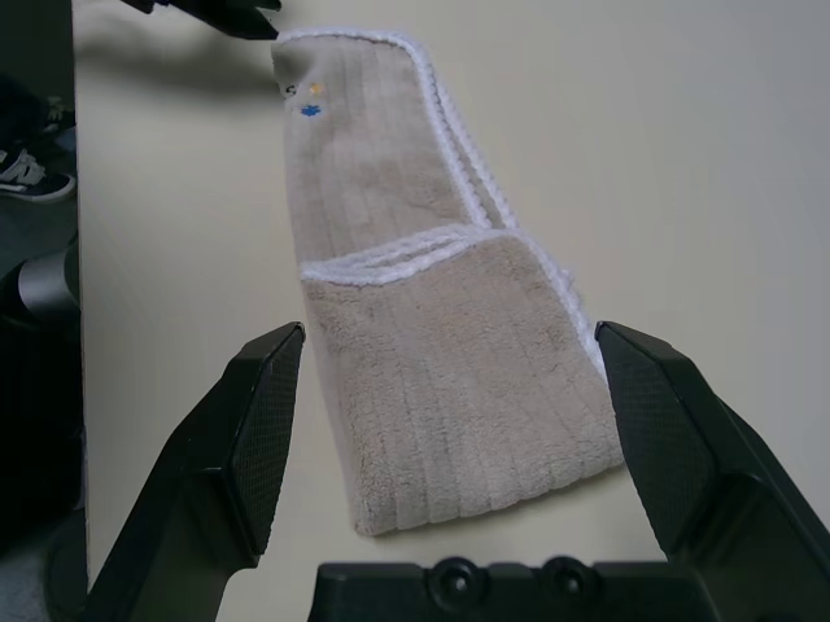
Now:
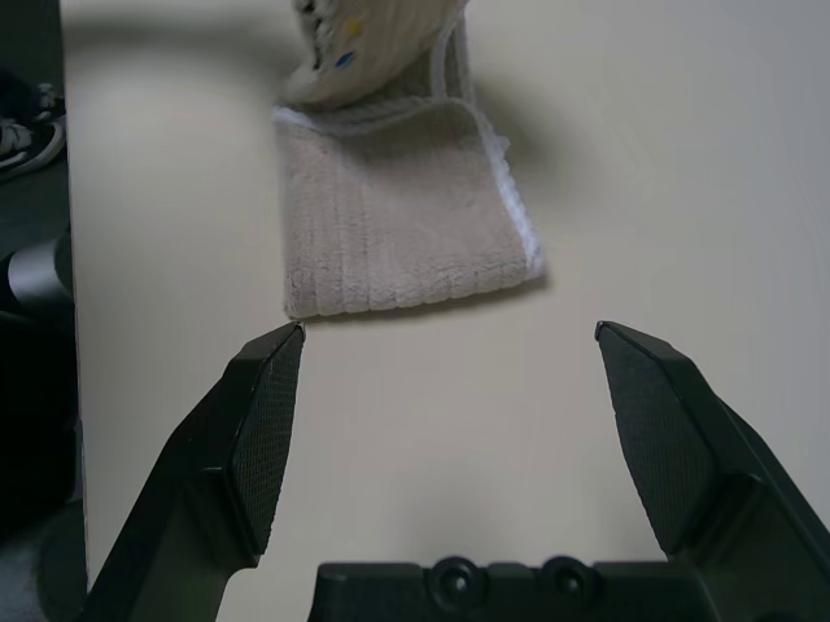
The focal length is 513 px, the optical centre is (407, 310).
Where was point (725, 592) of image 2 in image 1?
on the gripper
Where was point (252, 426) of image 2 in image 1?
on the gripper
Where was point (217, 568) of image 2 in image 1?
on the gripper
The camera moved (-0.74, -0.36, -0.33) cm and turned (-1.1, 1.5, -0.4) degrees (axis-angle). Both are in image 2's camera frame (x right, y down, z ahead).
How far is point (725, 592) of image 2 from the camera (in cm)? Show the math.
Same point in image 1: it moves with the camera, so can't triangulate
Estimated depth ≈ 8.0 cm
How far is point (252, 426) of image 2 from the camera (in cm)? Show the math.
Same point in image 1: it moves with the camera, so can't triangulate
Estimated depth ≈ 8.6 cm
